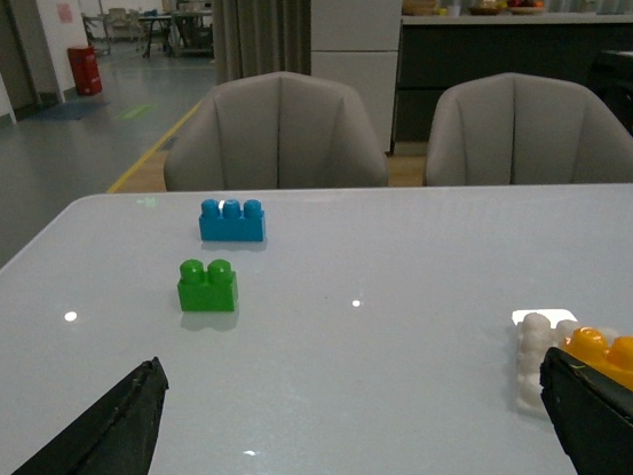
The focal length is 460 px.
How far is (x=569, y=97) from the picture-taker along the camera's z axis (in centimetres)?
104.7

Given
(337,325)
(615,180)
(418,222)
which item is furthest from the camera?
(615,180)

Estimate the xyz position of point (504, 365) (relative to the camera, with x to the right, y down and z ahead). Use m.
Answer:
(0.190, 0.130, 0.463)

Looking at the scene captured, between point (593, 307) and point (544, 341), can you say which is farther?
point (593, 307)

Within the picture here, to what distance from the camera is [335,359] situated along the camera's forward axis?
1.547ft

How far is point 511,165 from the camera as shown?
105.5 centimetres

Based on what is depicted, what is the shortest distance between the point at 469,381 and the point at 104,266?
0.50 meters

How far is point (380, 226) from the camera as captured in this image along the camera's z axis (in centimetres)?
76.2

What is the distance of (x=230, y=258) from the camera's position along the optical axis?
0.66 metres

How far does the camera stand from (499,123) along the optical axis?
41.26 inches

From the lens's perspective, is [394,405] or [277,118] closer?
[394,405]

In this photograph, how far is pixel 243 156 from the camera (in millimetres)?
1012

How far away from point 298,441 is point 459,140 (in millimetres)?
829

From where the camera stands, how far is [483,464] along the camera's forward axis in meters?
0.36

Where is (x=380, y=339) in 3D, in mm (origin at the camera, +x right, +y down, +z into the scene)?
(70, 112, 502)

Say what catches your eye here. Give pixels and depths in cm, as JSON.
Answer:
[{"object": "block", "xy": [610, 357], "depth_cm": 40.0}]

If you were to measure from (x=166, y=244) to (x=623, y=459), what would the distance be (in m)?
0.68

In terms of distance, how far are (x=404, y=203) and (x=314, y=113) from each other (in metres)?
0.30
